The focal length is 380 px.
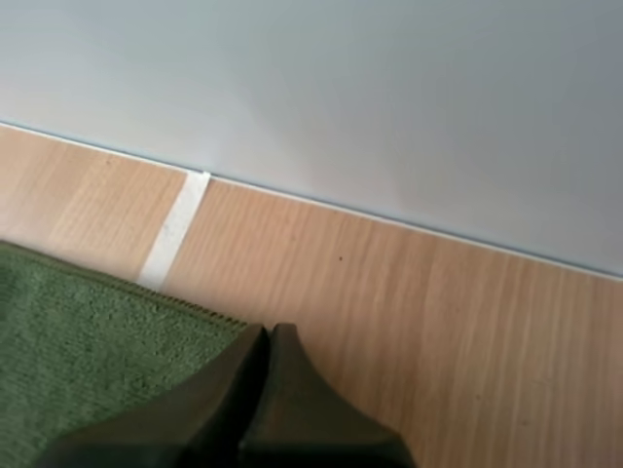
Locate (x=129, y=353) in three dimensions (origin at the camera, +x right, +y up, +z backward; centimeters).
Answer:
(-7.1, -4.4, -14.2)

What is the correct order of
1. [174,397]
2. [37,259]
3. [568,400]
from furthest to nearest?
[37,259], [568,400], [174,397]

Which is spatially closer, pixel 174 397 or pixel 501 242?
pixel 174 397

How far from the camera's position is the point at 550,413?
115 millimetres

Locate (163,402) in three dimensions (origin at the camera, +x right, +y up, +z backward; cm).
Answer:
(-2.7, -3.0, -6.7)

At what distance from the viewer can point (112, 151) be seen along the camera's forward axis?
7.12 inches

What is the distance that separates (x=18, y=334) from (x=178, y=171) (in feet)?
0.311

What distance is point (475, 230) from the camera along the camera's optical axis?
13.5cm

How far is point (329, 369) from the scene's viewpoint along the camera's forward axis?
0.432ft

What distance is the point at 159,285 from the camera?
154 mm

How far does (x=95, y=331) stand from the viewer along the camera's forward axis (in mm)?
149

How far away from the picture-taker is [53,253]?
16.8 centimetres

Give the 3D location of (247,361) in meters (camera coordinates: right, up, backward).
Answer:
(-0.016, -0.029, -0.088)

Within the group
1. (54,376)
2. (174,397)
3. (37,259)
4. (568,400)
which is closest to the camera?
(174,397)

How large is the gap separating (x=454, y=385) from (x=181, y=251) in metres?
0.115

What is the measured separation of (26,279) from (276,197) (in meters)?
0.116

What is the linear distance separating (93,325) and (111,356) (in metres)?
0.016

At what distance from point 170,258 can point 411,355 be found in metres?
0.102

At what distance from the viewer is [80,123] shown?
17.1 cm

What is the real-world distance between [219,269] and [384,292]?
0.066 meters

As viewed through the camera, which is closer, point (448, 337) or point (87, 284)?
point (448, 337)

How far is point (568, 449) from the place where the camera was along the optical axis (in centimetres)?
11.2

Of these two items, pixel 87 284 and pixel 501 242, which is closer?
pixel 501 242
